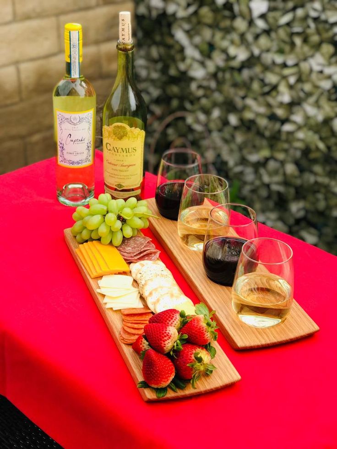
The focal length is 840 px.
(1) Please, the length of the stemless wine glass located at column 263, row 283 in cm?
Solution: 11.6
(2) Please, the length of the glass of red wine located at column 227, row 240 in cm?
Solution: 11.2
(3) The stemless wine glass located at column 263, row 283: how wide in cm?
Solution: 7.7
